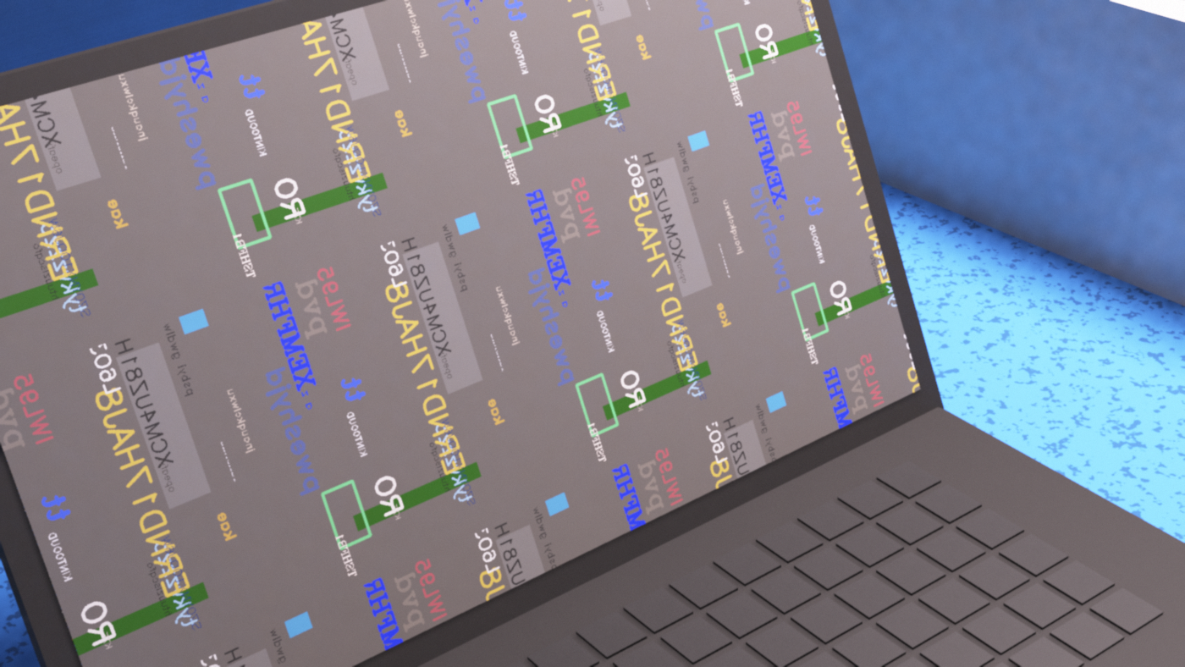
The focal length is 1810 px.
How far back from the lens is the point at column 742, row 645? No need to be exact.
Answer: 568 mm
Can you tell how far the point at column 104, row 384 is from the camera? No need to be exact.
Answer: 515 mm
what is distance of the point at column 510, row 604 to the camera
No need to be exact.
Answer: 583 mm
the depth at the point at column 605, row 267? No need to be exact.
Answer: 605 mm
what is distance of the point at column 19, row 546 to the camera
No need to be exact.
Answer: 501 mm
